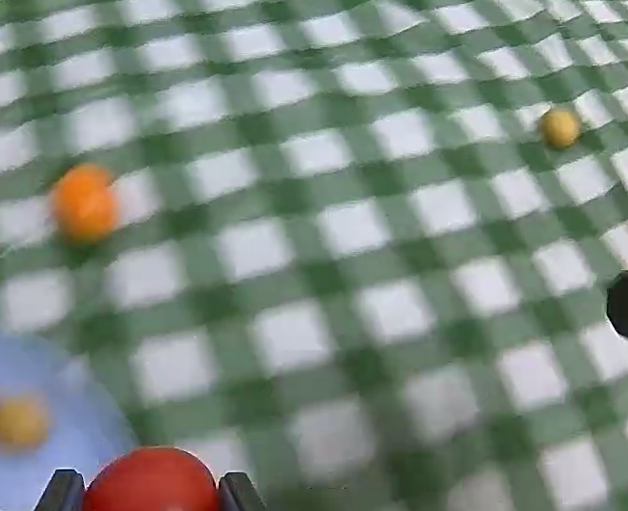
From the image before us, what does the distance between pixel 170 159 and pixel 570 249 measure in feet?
0.822

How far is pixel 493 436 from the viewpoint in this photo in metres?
0.340

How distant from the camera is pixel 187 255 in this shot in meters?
0.382

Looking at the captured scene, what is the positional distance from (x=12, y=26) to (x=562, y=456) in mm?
456

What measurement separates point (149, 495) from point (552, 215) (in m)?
0.371

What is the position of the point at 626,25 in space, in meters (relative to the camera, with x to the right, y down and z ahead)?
(0.297, -0.211, 0.597)

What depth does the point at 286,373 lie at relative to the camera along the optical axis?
34.6 cm

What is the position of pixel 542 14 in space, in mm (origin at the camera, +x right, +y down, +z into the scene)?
(199, -201, 562)

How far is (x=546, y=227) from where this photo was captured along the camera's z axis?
435mm

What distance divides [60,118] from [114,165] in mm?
54

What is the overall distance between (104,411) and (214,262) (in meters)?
0.116

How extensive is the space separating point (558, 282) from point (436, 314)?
0.283 feet

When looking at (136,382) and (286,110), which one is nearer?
(136,382)

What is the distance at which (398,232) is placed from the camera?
1.352 feet

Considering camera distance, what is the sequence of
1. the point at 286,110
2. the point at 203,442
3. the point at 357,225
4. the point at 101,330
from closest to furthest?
the point at 203,442
the point at 101,330
the point at 357,225
the point at 286,110

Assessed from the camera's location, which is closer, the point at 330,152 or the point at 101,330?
the point at 101,330

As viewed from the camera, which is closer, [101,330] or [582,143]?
[101,330]

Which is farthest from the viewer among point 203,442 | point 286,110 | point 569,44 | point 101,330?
point 569,44

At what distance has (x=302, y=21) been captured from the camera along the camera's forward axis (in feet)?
1.695

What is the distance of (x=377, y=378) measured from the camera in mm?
351

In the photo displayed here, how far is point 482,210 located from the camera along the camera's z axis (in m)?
0.433

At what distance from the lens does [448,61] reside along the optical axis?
20.08 inches

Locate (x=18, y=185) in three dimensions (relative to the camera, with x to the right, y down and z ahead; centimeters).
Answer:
(-17.0, -4.3, 39.1)
